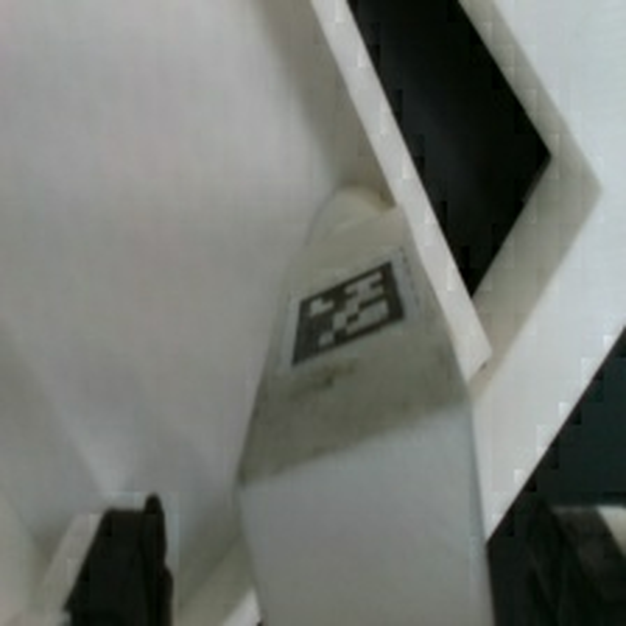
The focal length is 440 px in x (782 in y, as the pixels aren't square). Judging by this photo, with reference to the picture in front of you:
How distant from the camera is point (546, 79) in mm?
105

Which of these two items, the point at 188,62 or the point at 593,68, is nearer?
the point at 593,68

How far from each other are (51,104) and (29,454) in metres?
0.071

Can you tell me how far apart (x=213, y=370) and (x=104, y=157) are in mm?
51

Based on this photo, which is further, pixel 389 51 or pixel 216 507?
pixel 216 507

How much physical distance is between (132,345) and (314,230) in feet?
0.217

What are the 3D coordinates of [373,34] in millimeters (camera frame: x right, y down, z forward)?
(16, -44, 127)

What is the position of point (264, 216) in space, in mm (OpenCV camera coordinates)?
(-17, -17, 141)

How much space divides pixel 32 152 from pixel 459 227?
0.441ft

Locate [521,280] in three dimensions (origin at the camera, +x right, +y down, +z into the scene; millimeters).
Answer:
(56, -4, 121)

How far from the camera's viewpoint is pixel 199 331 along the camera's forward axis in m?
0.149

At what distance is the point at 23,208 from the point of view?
143 millimetres

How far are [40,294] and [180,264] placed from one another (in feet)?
0.157

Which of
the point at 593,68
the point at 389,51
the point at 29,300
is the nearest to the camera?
the point at 593,68

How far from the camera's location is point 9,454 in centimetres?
15.8

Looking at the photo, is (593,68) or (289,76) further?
(289,76)

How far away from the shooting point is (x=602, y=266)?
0.112 meters

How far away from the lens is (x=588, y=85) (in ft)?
0.344

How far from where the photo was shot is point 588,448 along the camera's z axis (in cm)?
15.2

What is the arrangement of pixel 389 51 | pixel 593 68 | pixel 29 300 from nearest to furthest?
1. pixel 593 68
2. pixel 389 51
3. pixel 29 300

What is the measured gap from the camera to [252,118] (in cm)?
13.6

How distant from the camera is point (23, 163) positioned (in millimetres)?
141

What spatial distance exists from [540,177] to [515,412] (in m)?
0.040
